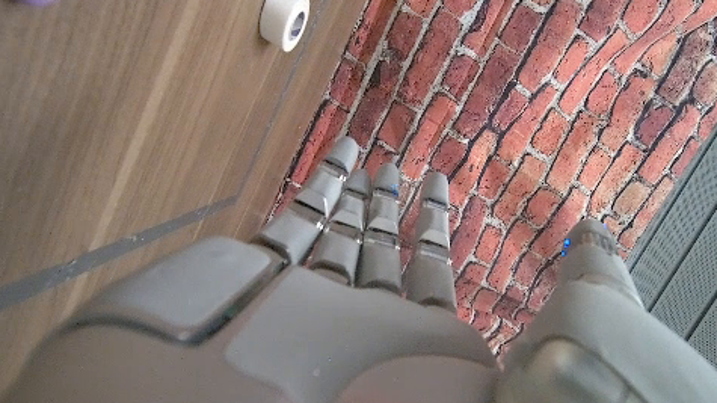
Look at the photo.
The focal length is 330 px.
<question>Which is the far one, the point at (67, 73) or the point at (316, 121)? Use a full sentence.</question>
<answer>Comparing how far the point at (67, 73) and the point at (316, 121) are from the camera, the farther is the point at (316, 121).</answer>
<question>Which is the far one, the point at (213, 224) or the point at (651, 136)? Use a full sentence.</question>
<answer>Comparing how far the point at (213, 224) and the point at (651, 136) are from the camera, the farther is the point at (651, 136).</answer>
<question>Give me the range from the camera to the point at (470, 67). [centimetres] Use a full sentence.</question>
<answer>The z-distance from the camera to the point at (470, 67) is 69 cm.</answer>
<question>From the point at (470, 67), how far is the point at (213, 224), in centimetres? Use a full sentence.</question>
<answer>In the real scene, the point at (470, 67) and the point at (213, 224) are separated by 55 cm, point to point.</answer>
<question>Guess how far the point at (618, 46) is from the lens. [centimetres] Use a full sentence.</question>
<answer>The range from the camera to the point at (618, 46) is 65 cm.</answer>
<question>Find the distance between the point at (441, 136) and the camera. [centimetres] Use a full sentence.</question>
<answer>The camera sees the point at (441, 136) at a depth of 72 cm.</answer>
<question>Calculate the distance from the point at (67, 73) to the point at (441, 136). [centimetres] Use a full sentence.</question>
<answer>The distance from the point at (67, 73) to the point at (441, 136) is 63 cm.</answer>
